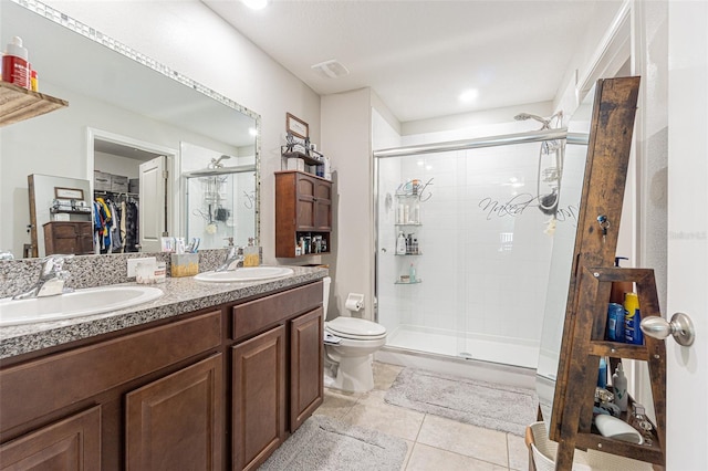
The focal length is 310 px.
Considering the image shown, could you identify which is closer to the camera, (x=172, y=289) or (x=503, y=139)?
(x=172, y=289)

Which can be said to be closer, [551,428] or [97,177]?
[551,428]

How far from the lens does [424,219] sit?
330 cm

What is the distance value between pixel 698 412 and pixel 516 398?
1.96m

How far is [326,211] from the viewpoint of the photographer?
2791 millimetres

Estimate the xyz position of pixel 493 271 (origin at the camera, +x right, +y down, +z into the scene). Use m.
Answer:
(1.40, 0.36, 3.11)

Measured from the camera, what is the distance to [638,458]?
2.81 ft

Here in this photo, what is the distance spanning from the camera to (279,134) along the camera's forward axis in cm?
243

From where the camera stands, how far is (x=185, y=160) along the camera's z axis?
1.72m

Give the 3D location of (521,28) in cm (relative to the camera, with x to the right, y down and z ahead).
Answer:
(111, -137, 205)

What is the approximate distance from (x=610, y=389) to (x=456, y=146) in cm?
208

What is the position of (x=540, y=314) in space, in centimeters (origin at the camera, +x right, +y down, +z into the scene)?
(177, 75, 295)

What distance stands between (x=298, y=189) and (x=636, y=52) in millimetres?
1939

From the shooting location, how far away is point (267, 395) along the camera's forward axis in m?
1.42

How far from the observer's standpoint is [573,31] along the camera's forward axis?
6.78 ft

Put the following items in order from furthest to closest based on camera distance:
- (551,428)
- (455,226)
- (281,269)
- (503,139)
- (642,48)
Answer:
(455,226)
(503,139)
(281,269)
(642,48)
(551,428)

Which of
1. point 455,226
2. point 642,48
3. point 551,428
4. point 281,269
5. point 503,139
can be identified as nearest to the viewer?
point 551,428

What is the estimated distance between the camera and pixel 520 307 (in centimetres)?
303

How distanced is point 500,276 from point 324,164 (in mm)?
2046

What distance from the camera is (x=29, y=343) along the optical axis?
68 cm

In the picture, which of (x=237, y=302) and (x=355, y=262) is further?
(x=355, y=262)

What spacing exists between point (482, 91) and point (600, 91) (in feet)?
7.14

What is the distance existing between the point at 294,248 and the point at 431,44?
5.86 feet
